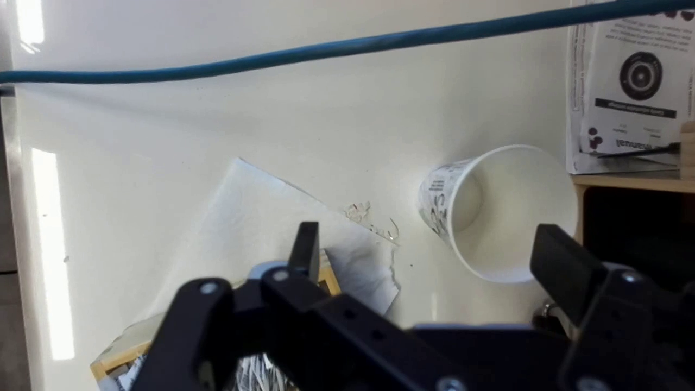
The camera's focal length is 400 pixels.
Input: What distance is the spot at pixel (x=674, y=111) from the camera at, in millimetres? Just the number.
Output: 395
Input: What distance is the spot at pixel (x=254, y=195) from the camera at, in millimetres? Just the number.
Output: 338
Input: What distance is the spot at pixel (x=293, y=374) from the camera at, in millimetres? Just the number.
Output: 107
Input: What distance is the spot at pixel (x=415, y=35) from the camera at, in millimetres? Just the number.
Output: 217
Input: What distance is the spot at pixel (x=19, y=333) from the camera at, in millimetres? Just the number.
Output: 383
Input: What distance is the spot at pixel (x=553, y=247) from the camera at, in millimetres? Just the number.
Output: 144
